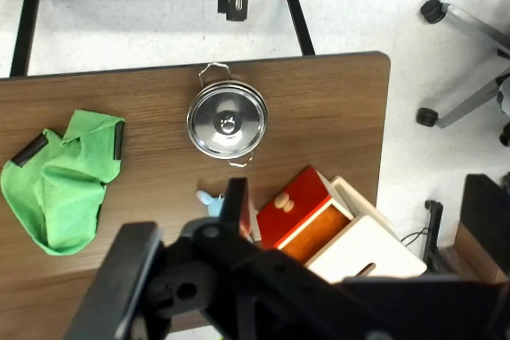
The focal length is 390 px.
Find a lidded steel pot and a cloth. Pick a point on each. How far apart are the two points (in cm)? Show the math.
Lidded steel pot: at (227, 121), depth ≈ 47.1 cm
Cloth: at (73, 184), depth ≈ 44.5 cm
Offset in the image plane ≈ 18.5 cm
Depth offset = 47.1 − 44.5 = 2.6 cm
Straight-line distance = √(offset in the image plane² + depth offset²) = √(18.5² + 2.6²) = 18.7 cm
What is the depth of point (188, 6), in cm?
104.5
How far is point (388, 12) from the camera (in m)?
1.194
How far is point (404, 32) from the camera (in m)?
1.230
